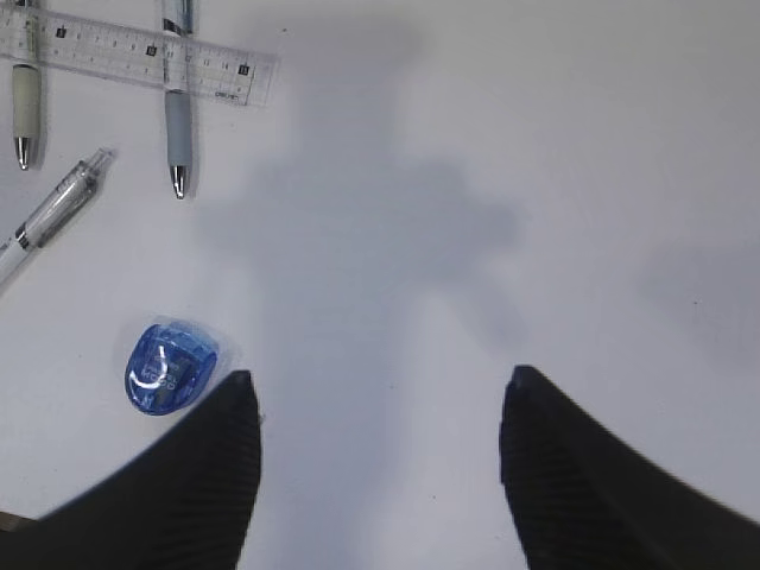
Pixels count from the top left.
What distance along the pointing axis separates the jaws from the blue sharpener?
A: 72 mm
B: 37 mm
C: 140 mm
C: 140 mm
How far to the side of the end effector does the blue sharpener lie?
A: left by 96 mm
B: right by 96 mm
A: left by 96 mm
